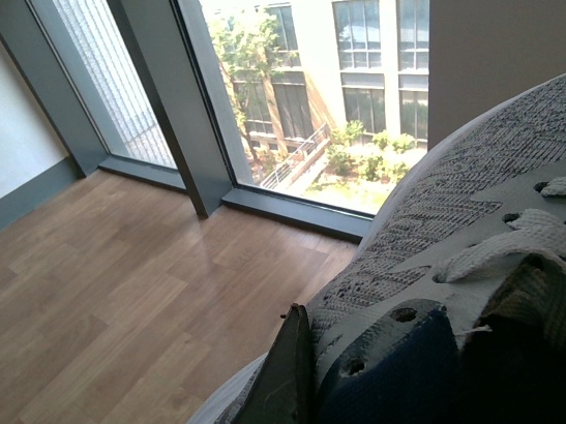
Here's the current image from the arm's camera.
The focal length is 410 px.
Operator: Where along the depth axis is point (x=539, y=279), counting from the camera (m)?
Robot: around 0.080 m
Operator: I want to know how far point (x=435, y=232) is from the camera. (in m)
Robot: around 0.112 m
Operator: How far is point (x=176, y=352) from me, looking through this camera (m)?
Robot: around 1.024 m
Operator: Given point (x=82, y=387) and point (x=136, y=279), return the one closer to the camera.
Robot: point (x=82, y=387)
Operator: What's the z-distance of point (x=398, y=311) from the camera (m)?
Robot: around 0.077 m
Operator: Checking: how far is point (x=113, y=316) from my camera right now (m)?
Robot: around 1.178 m
